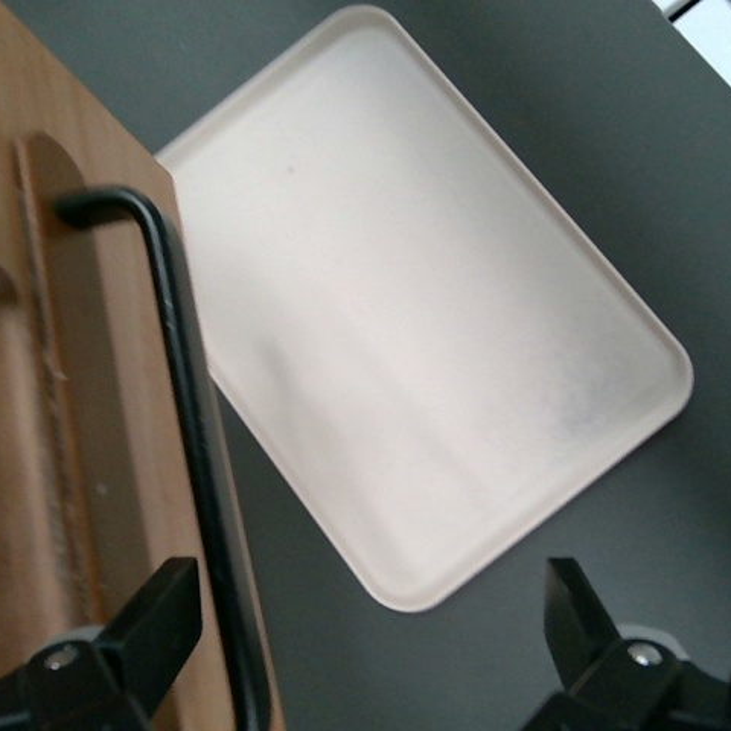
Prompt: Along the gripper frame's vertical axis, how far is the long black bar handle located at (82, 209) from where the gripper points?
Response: up by 3.8 in

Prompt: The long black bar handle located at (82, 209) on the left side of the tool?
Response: yep

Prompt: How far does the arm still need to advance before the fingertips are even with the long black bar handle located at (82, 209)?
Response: 1.2 in

